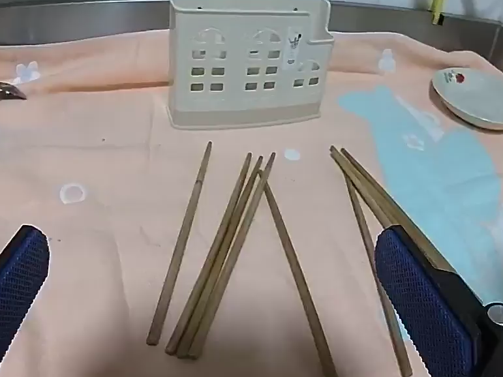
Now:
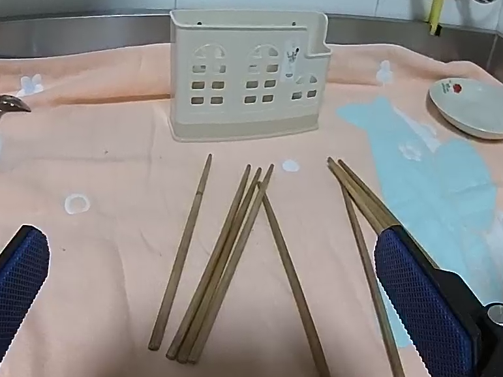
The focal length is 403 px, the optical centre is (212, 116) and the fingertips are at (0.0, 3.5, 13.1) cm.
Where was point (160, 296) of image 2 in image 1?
[158, 289]
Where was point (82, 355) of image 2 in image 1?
[77, 350]
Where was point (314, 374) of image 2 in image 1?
[319, 369]
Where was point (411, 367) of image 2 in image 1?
[417, 364]
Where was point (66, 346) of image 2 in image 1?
[61, 342]
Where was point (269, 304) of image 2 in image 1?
[271, 297]
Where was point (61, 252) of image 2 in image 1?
[57, 244]
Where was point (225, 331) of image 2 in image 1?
[226, 325]
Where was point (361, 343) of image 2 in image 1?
[365, 338]
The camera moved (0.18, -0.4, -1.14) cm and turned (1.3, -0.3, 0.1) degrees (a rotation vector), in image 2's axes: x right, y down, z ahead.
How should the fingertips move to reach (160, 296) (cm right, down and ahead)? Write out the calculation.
Same point in image 1: (158, 289)
Lens distortion: too large to triangulate
Estimated depth ~ 28.6 cm
Right of the camera ~ -4.1 cm
Down from the camera ~ 13.9 cm
Offset = (right, down, depth) - fingertips = (-4.1, 13.9, 28.6) - (0.0, 3.5, 13.1) = (-4.1, 10.4, 15.5) cm
Between the fingers? no
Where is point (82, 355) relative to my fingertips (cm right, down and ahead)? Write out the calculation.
Same point in image 1: (77, 350)
Lens distortion: too large to triangulate
Estimated depth ~ 23.2 cm
Right of the camera ~ -9.0 cm
Down from the camera ~ 16.5 cm
Offset = (right, down, depth) - fingertips = (-9.0, 16.5, 23.2) - (0.0, 3.5, 13.1) = (-9.0, 13.0, 10.1) cm
Between the fingers? no
